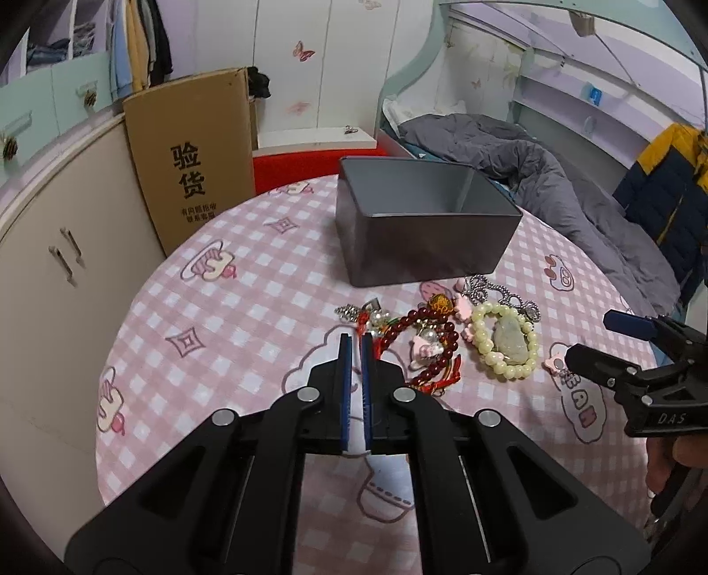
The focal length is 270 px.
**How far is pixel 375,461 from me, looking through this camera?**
About 125 mm from the camera.

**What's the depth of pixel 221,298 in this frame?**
Somewhere near 191 mm.

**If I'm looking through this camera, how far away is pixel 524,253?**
270 mm, roughly.

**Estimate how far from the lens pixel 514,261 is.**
Looks like 258 mm.

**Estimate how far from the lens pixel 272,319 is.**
It's 185 mm away.

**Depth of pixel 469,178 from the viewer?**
Looks like 261 mm.

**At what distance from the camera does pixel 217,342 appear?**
165 mm from the camera.

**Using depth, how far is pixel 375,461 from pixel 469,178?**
Looks like 269 mm.

